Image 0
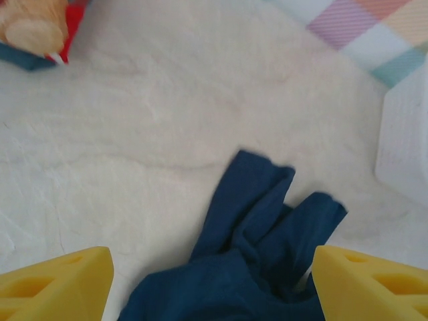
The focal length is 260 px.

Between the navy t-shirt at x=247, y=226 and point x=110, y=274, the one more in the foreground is point x=110, y=274.
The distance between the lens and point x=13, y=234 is 25.8 cm.
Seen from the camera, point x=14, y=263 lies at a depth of 25.4 cm.
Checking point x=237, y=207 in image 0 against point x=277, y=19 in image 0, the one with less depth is point x=237, y=207 in image 0.
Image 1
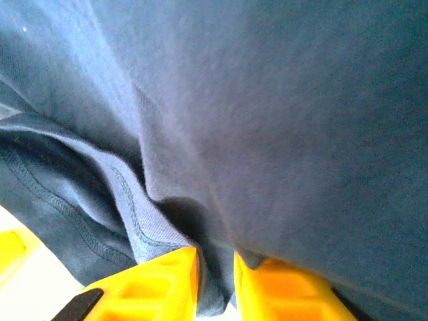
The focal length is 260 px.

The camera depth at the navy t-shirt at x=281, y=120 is 5.8 cm.
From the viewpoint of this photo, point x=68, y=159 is 12.8 cm away.
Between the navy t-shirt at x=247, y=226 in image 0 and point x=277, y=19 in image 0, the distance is 36.2 cm.
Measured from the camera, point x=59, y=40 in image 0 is 24.8 cm away.
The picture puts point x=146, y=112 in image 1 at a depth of 8.5 cm.
